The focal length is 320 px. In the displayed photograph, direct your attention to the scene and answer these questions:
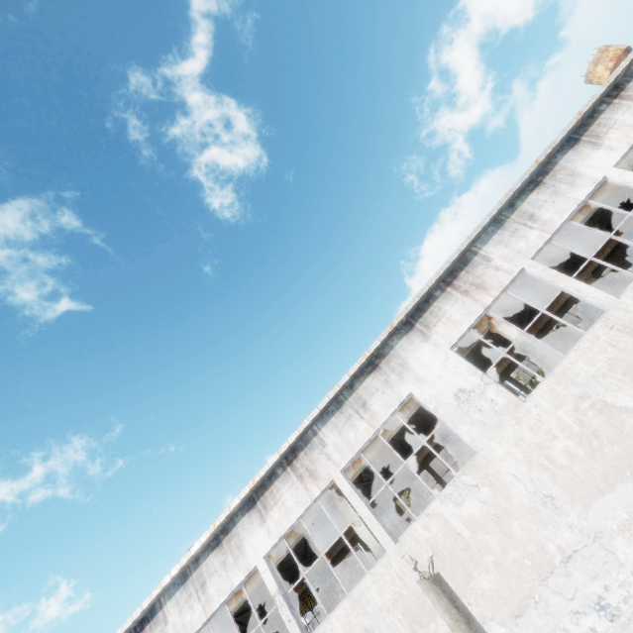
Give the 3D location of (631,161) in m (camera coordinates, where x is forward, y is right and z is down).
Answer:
(13.13, 13.09, -6.41)

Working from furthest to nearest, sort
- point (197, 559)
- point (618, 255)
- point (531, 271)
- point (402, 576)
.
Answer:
point (618, 255), point (197, 559), point (531, 271), point (402, 576)

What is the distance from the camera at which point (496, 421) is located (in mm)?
9509

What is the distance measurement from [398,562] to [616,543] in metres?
5.38

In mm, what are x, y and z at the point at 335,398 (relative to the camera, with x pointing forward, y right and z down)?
(12023, 730, 3126)

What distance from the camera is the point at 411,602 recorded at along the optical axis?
8.85 meters

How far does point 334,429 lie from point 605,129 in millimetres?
14476

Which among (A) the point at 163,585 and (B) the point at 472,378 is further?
(A) the point at 163,585

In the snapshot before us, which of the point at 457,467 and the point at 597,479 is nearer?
the point at 597,479

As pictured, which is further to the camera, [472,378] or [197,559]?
[197,559]

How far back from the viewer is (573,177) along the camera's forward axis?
36.5ft

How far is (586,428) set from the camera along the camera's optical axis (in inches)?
336

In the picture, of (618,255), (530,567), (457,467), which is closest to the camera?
(530,567)

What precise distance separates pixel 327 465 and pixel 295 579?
23.6 metres

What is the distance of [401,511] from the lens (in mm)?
25527

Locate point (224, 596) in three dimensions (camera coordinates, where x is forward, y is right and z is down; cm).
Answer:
(1128, -327, 999)

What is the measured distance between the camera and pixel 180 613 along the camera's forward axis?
11782mm

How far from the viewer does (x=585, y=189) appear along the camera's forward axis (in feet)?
35.4

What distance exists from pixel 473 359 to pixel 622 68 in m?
17.1

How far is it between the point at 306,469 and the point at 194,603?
6477 millimetres

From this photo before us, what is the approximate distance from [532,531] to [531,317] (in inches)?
891

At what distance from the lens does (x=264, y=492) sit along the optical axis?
39.4ft

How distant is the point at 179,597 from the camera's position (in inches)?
474
